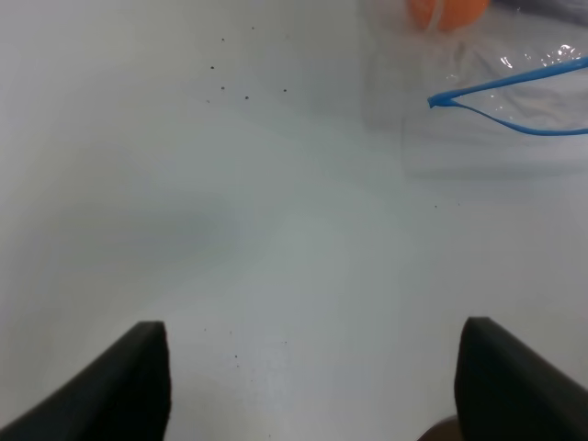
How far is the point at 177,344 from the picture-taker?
360mm

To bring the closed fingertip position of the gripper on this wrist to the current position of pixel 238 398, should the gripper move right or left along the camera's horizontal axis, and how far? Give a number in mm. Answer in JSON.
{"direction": "left", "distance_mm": 40}

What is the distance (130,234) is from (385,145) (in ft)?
0.698

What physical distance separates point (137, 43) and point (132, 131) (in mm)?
99

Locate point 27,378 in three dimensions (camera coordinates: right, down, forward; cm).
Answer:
(-16.7, 9.5, 34.5)

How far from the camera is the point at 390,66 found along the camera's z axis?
49.9 cm

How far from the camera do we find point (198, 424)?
0.330m

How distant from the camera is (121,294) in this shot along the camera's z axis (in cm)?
37.9

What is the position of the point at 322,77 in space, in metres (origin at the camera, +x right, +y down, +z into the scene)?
(0.021, -0.127, 0.486)

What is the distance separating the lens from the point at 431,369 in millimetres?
350

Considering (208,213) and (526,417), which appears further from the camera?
(208,213)

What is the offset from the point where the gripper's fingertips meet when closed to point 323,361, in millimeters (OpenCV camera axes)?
(12, 57, 229)

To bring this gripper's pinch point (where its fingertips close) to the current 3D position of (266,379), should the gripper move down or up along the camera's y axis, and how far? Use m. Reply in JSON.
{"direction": "down", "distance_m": 0.067}

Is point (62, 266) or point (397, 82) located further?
point (397, 82)

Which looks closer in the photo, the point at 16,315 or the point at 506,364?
the point at 506,364

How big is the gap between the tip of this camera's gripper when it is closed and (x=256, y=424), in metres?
0.226

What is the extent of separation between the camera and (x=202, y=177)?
16.90 inches

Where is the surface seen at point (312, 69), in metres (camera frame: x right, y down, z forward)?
(0.012, -0.135, 0.489)

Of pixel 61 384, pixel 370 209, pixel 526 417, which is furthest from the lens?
pixel 370 209

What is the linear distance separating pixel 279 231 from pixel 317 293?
0.186 feet

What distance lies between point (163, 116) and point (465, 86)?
26.2 cm

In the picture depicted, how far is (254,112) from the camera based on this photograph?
0.464 m

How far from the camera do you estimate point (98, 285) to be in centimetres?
38.2

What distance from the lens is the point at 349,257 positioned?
0.399 metres

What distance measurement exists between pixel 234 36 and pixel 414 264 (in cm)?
26.5

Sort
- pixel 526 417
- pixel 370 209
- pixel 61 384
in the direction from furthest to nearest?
pixel 370 209 > pixel 61 384 > pixel 526 417

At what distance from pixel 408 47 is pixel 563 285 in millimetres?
252
